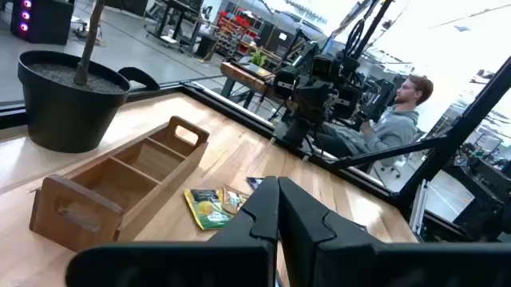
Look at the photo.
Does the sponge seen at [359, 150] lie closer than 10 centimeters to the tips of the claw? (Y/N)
I can't see the sponge here.
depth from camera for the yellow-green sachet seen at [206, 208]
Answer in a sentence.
The camera depth at the yellow-green sachet seen at [206, 208] is 34 centimeters.
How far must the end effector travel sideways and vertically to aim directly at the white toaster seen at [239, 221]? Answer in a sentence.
I can't answer that: there isn't a white toaster in the photo.
